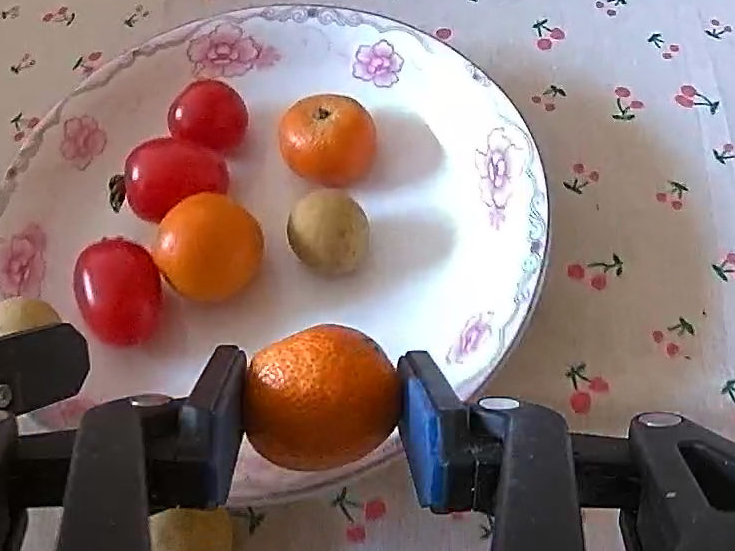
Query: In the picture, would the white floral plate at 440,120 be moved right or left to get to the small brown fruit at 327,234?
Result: Left
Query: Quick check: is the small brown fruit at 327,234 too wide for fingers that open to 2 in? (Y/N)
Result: N
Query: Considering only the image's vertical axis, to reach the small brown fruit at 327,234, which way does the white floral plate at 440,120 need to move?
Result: Down
